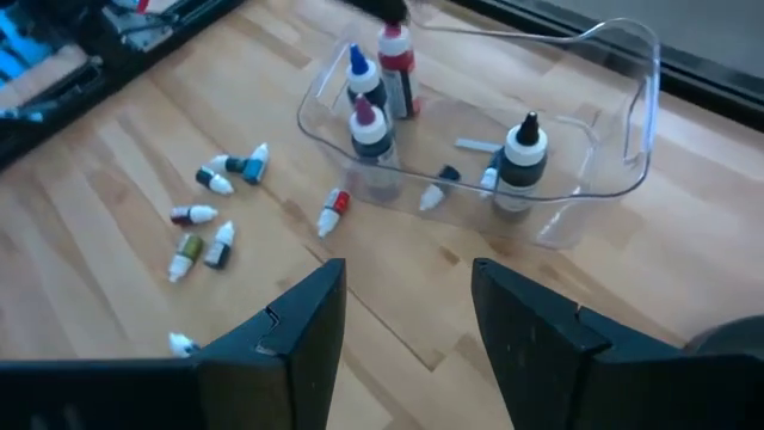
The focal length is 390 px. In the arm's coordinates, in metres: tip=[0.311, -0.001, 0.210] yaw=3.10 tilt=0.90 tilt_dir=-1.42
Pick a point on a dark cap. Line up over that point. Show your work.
Dark cap: pixel (529, 129)
Where the gripper would land: (463, 379)
Gap right in the image ~ 0.064 m
Gap up in the image ~ 0.143 m
Image right, in the arm's axes = (cos(yaw), sin(yaw)) = (cos(3.10), sin(3.10)) = (-0.999, 0.042)
Image up, in the arm's axes = (-sin(yaw), cos(yaw)) = (-0.042, -0.999)
Move = gap right * image right + gap up * image up = 0.064 * (-0.999, 0.042) + 0.143 * (-0.042, -0.999) = (-0.070, -0.140) m
Goal = tip + move = (0.311, -0.001) + (-0.070, -0.140) = (0.241, -0.141) m
Distance to move = sqrt((-0.070)**2 + (-0.140)**2) = 0.157 m
Lined up to begin with (within 0.02 m)? 0.157 >= 0.02, so no
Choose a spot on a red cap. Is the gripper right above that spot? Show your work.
Red cap: pixel (332, 212)
Where the gripper would land: (463, 379)
Gap right in the image ~ -0.107 m
Gap up in the image ~ 0.148 m
Image right, in the arm's axes = (cos(yaw), sin(yaw)) = (cos(3.10), sin(3.10)) = (-0.999, 0.042)
Image up, in the arm's axes = (-sin(yaw), cos(yaw)) = (-0.042, -0.999)
Move = gap right * image right + gap up * image up = -0.107 * (-0.999, 0.042) + 0.148 * (-0.042, -0.999) = (0.101, -0.152) m
Goal = tip + move = (0.311, -0.001) + (0.101, -0.152) = (0.412, -0.153) m
Distance to move = sqrt(0.101**2 + (-0.152)**2) = 0.182 m
Lined up (within 0.02 m)? 0.182 >= 0.02, so no
